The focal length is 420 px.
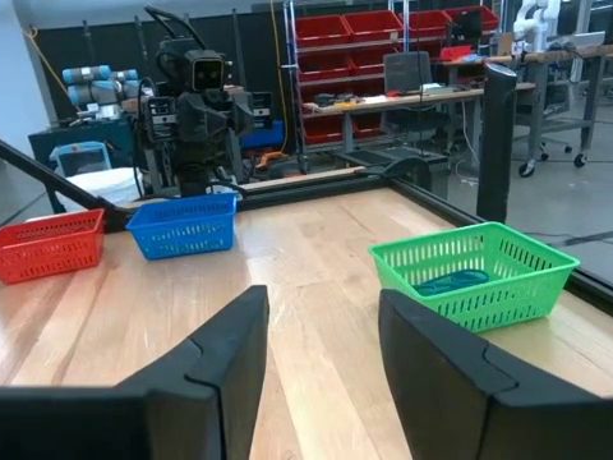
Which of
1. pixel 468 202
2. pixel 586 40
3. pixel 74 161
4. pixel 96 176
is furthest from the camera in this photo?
pixel 586 40

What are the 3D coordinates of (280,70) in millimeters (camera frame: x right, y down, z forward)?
(-244, -1464, 3824)

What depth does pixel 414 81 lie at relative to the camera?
147.26 inches

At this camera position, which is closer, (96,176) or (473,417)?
(473,417)

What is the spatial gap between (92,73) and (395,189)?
7.751 ft

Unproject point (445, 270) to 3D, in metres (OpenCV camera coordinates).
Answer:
(0.147, 0.043, 0.448)

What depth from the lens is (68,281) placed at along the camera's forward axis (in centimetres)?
54.2

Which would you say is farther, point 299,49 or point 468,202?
point 299,49

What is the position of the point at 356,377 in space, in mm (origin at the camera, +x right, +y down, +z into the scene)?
(40, 118, 334)

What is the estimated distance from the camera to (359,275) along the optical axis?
1.609 feet

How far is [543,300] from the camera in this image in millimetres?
367

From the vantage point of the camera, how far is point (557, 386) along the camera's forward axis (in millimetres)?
62

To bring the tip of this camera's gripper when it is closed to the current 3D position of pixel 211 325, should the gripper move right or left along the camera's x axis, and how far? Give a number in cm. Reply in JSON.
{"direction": "left", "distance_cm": 2.4}

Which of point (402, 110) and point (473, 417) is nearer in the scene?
point (473, 417)

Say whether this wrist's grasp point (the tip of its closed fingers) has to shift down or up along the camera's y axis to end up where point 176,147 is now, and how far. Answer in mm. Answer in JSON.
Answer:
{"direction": "up", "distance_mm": 153}

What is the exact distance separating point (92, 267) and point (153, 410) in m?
0.619

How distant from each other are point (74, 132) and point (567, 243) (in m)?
2.950

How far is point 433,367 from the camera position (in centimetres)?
7.6

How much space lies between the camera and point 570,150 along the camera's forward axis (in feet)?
13.307

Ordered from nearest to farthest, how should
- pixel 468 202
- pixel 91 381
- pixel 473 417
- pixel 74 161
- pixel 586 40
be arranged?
pixel 473 417 < pixel 91 381 < pixel 74 161 < pixel 468 202 < pixel 586 40

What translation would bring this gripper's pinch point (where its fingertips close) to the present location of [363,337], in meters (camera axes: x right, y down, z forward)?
(0.045, 0.079, 0.270)

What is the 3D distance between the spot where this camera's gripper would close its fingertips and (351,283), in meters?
0.372

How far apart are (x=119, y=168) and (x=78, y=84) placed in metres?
0.545

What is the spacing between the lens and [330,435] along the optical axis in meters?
0.283

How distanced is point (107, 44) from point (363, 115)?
228.9 cm

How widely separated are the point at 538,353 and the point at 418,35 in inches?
172.11

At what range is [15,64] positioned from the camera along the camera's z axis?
10.884ft
